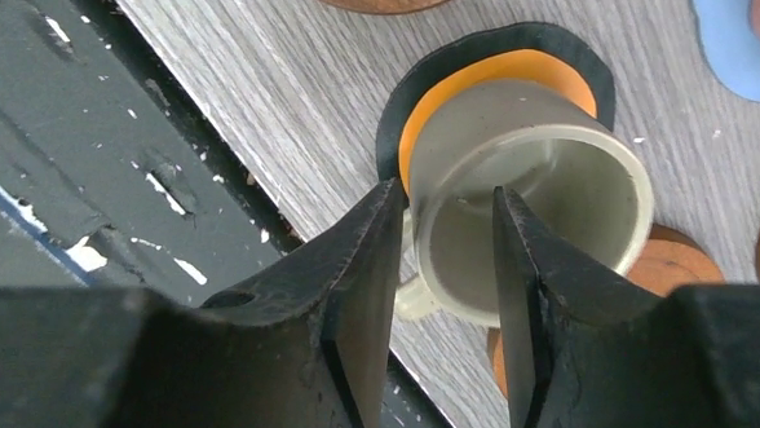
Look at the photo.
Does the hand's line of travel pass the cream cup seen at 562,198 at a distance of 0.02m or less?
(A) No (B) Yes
(A)
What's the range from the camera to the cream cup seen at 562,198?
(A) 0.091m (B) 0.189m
(B)
